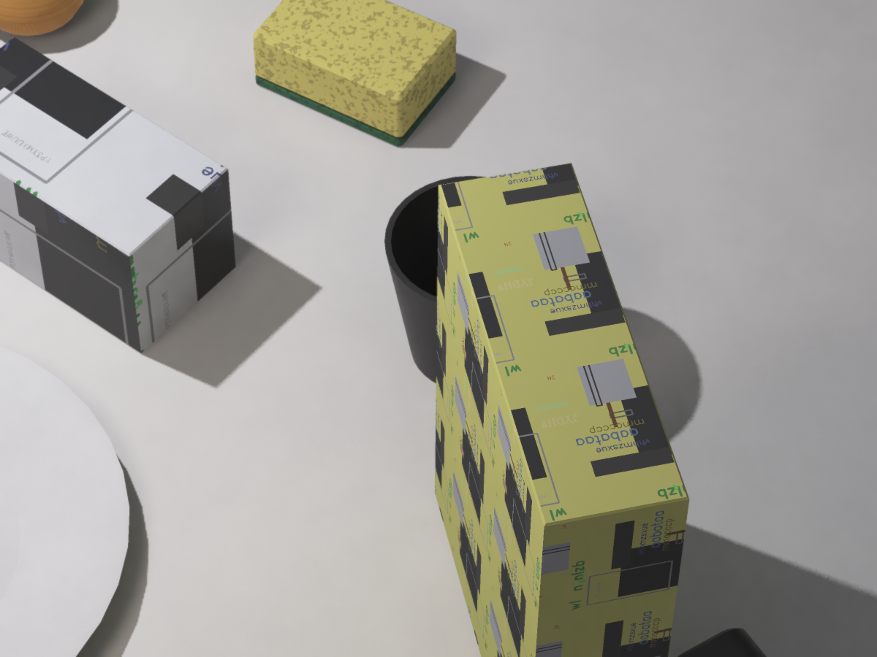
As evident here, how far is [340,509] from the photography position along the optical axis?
1.28m

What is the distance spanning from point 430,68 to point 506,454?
38.5 centimetres

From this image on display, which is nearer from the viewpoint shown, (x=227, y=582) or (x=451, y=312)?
(x=451, y=312)

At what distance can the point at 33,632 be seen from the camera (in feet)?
4.03

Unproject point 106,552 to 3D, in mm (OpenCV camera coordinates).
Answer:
(-148, 100, 1249)

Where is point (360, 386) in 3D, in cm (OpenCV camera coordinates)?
(-3.7, 2.8, 132.8)

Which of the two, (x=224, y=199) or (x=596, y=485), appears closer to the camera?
(x=596, y=485)

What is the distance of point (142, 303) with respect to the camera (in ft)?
4.31

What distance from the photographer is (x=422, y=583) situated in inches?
49.56

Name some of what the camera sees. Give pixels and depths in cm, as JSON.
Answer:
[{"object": "box", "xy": [105, 202], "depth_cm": 130.1}]

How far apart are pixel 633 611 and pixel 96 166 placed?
0.38m

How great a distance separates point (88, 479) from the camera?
127.5 cm

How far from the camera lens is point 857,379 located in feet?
4.37

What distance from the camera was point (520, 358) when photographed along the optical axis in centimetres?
106.6

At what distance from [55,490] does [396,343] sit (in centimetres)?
18.2

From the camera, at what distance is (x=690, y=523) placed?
1.28 metres

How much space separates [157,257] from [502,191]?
9.56 inches
